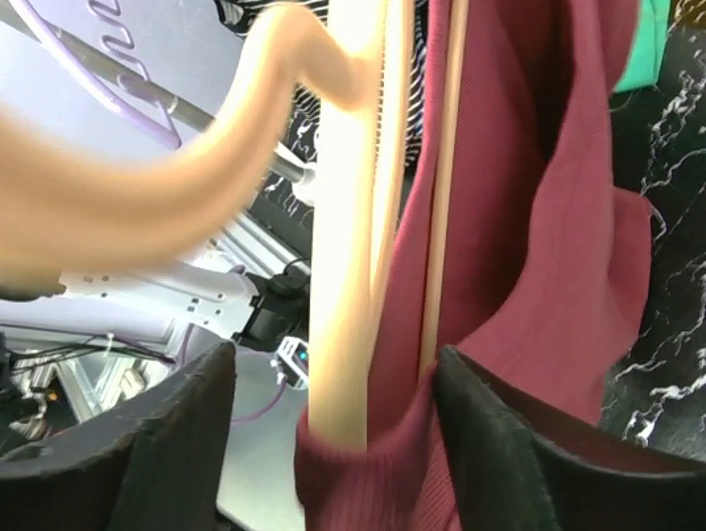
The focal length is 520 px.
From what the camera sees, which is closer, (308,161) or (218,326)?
(218,326)

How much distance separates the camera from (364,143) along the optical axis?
95 millimetres

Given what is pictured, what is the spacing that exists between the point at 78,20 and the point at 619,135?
0.63 m

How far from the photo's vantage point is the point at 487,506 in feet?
0.30

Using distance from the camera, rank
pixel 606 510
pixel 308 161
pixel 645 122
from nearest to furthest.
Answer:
pixel 606 510, pixel 645 122, pixel 308 161

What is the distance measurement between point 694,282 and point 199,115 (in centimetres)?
51.5

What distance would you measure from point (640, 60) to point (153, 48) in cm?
58.6

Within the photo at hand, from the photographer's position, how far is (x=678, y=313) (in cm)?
44.7

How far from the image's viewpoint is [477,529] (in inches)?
3.89

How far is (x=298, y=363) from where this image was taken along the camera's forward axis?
27.82 inches

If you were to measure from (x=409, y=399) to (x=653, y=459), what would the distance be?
0.06 metres

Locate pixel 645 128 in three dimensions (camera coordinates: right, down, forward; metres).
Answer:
(0.277, -0.129, 0.499)

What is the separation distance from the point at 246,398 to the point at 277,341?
205mm

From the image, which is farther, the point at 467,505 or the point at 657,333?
the point at 657,333

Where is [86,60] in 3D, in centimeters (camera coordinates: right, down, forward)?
(-25.0, -19.2, 47.9)

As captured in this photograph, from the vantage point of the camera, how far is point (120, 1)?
2.127 ft

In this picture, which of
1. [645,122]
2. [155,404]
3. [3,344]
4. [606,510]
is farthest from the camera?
[645,122]

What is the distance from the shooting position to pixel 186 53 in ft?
2.39

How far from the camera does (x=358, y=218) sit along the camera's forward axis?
0.09 meters

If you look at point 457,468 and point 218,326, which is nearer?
point 457,468

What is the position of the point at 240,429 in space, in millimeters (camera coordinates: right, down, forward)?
(-167, 244, 752)

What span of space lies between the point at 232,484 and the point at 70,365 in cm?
62.9

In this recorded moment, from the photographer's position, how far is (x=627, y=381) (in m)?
0.46
